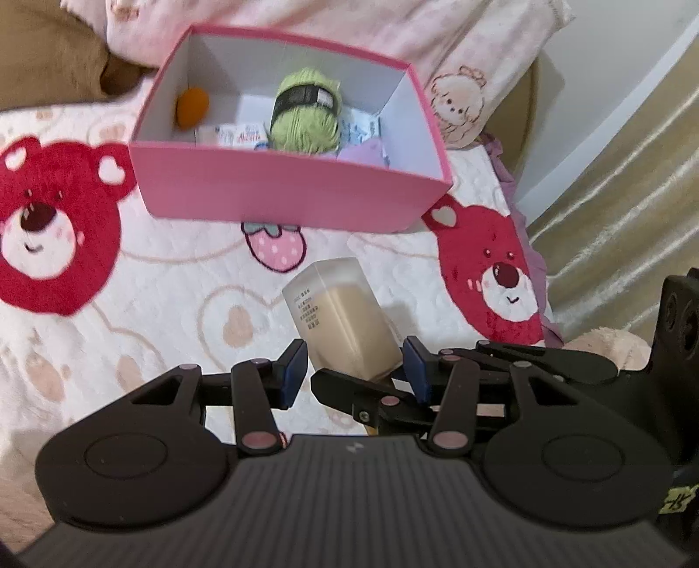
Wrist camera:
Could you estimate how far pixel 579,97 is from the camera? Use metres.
Looks like 0.600 metres.
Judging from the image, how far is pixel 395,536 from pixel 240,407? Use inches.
My estimate is 1.9 inches.
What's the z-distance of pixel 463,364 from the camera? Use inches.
Pixel 463,364 sits about 3.8 inches away.
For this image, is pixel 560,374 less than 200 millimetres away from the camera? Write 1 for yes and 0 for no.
1
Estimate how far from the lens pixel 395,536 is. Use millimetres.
Approximately 37 millimetres.
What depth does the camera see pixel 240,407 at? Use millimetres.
The camera is 71 millimetres from pixel 240,407.
